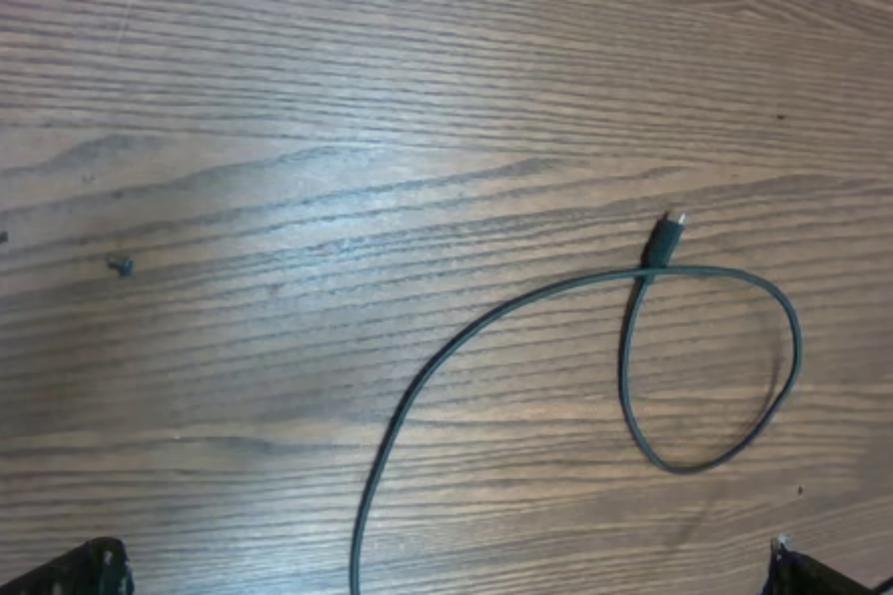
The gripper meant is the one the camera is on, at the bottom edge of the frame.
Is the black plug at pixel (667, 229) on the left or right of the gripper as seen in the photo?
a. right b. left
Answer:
a
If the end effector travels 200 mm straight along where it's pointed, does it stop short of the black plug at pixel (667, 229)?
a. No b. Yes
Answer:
b
